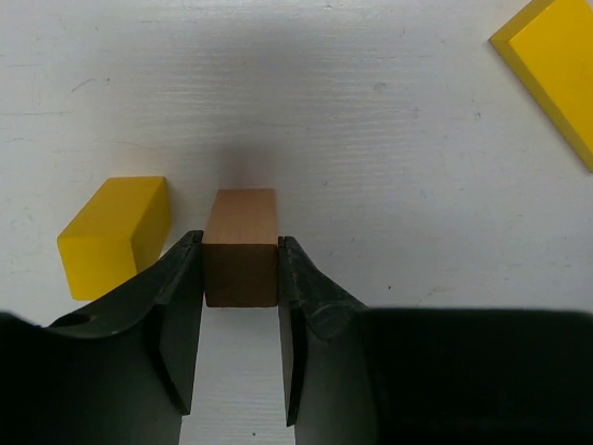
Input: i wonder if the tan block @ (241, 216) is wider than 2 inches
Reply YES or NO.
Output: NO.
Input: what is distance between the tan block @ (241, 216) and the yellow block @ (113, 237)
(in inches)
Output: 1.8 inches.
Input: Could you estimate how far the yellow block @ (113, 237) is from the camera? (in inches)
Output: 5.2 inches.
